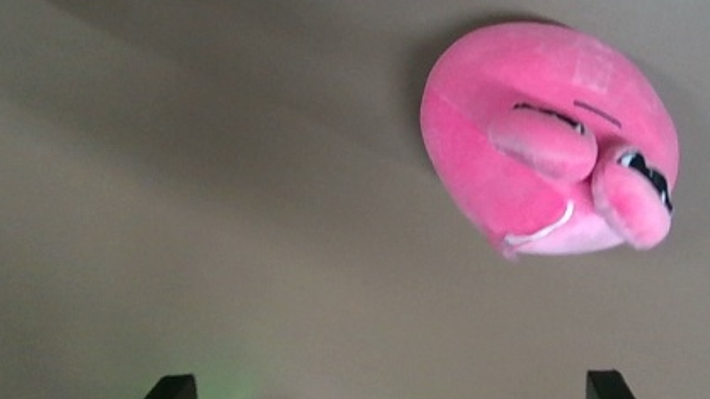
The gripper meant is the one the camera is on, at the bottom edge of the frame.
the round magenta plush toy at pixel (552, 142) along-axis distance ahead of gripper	19 cm
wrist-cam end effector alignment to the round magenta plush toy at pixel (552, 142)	7 cm to the right, 4 cm up
